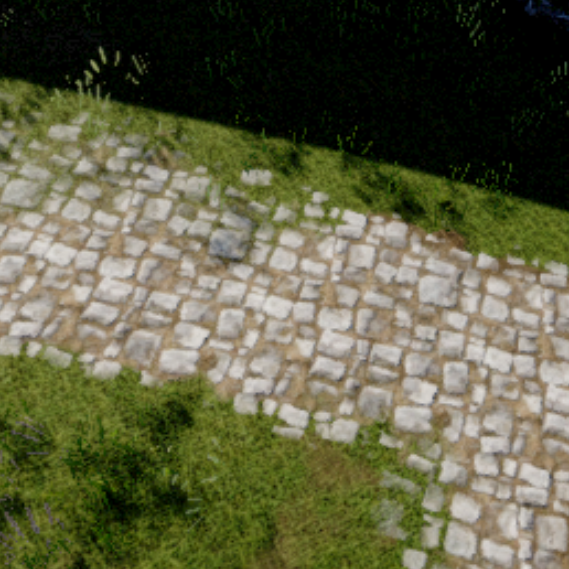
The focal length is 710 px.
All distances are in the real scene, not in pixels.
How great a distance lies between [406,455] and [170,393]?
8.81 feet

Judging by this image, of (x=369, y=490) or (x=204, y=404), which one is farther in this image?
(x=204, y=404)

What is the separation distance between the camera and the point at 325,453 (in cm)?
800

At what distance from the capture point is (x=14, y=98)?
10.6m

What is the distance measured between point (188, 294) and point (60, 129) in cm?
328

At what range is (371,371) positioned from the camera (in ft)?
27.6

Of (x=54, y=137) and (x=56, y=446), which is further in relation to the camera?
(x=54, y=137)

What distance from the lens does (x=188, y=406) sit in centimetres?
832

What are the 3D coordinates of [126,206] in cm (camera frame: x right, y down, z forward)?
(-199, -108, 972)

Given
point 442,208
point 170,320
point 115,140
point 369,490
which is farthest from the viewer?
point 115,140

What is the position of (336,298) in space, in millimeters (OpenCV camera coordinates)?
(696, 146, 8883)

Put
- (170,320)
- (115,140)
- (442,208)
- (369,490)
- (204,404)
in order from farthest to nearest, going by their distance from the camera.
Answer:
1. (115,140)
2. (442,208)
3. (170,320)
4. (204,404)
5. (369,490)

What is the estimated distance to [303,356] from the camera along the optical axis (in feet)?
28.0

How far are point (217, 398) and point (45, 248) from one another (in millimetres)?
3004

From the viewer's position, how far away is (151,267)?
9239 millimetres

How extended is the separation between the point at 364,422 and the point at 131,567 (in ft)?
8.89

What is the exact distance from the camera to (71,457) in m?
8.13

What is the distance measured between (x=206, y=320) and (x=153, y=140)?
297cm

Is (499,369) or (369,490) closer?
(369,490)

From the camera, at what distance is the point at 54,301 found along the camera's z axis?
903cm

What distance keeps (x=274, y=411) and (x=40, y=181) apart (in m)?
4.50

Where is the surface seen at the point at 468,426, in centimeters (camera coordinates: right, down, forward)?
(215, 161, 805)

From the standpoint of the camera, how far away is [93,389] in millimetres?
8491
